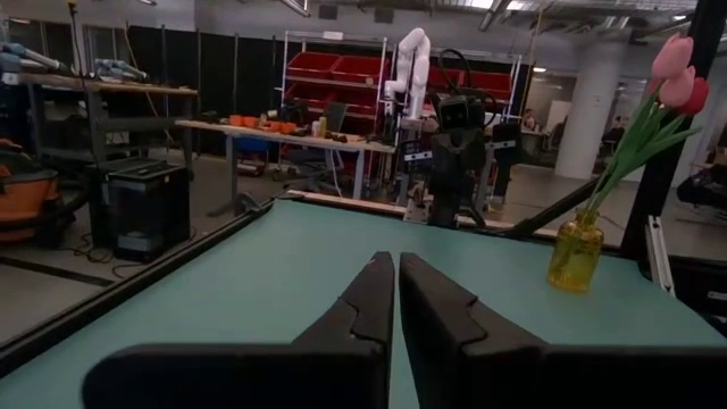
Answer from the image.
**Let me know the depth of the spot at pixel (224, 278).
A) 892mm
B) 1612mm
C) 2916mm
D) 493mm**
D)

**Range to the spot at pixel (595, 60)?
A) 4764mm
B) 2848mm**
A)

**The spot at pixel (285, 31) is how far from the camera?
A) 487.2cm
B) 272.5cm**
A)

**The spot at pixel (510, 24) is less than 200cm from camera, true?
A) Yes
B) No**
B)

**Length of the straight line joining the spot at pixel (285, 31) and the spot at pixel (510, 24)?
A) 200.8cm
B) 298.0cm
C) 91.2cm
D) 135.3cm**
B)

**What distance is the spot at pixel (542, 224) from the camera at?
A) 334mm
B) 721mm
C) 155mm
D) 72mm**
B)

